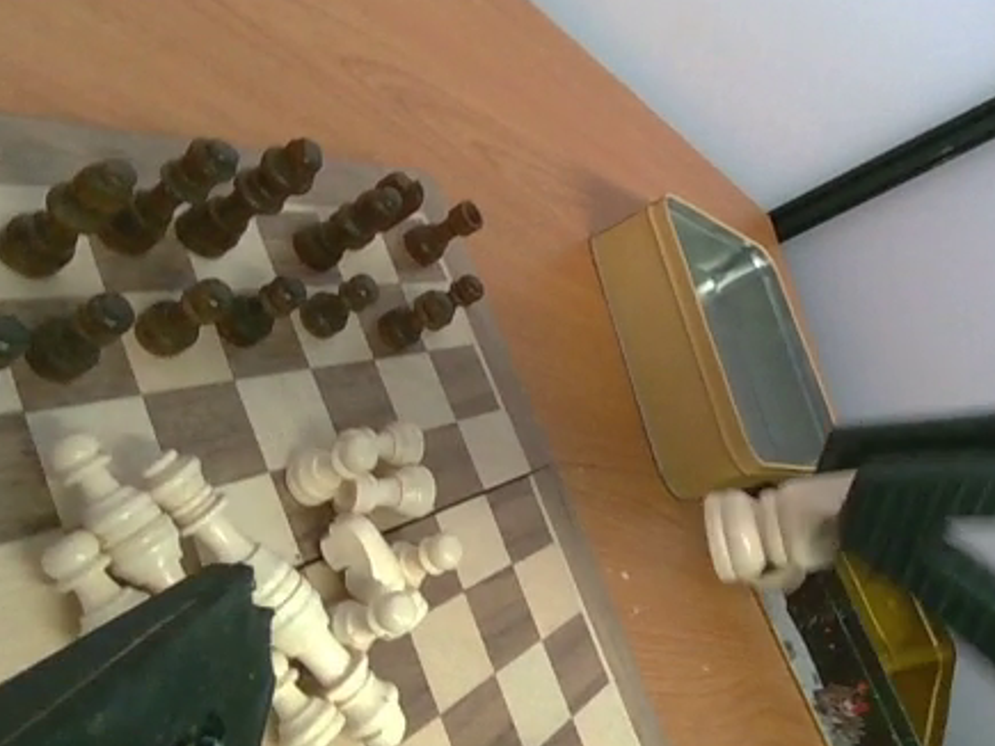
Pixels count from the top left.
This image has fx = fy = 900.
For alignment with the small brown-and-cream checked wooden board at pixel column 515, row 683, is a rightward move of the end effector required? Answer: no
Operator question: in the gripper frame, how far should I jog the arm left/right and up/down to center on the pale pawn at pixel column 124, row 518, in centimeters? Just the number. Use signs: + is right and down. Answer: -12.0, 6.1
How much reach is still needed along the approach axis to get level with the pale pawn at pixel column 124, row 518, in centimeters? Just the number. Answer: 9.2
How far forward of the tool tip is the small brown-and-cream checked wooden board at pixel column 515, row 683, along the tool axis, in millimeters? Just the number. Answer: 154
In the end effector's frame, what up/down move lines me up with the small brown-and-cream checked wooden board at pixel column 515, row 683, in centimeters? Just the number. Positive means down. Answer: 18.1
